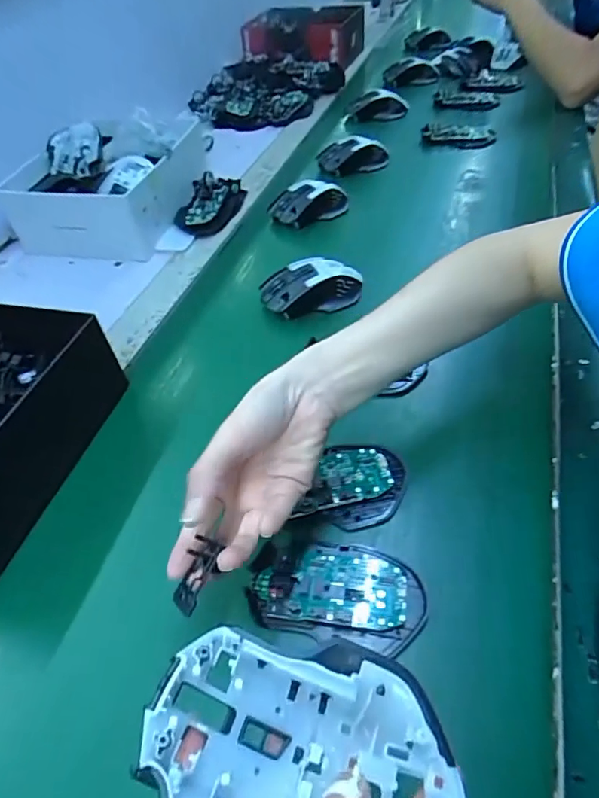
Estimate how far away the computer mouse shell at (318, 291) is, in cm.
54.1
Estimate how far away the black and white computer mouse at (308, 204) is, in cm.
67.7
